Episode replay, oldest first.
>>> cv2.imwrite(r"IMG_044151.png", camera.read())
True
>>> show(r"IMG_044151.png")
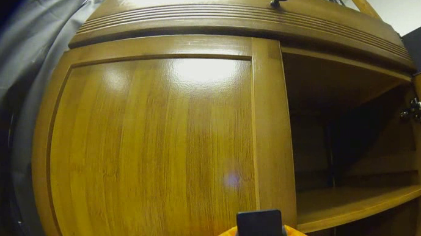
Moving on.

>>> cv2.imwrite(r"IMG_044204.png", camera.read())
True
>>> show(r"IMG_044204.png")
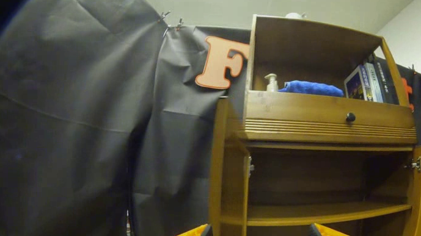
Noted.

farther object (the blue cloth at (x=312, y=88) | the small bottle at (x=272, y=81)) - the small bottle
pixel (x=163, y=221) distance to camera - 623 mm
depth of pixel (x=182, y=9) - 1836 mm
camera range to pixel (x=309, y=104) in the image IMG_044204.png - 446 mm
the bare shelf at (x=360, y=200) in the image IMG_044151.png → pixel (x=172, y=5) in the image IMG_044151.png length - 387 mm
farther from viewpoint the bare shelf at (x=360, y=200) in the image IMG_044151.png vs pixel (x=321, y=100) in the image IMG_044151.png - pixel (x=321, y=100) in the image IMG_044151.png
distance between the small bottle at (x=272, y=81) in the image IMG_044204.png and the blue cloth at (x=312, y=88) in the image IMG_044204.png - 234 mm
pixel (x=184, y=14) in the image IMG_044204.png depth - 1923 mm
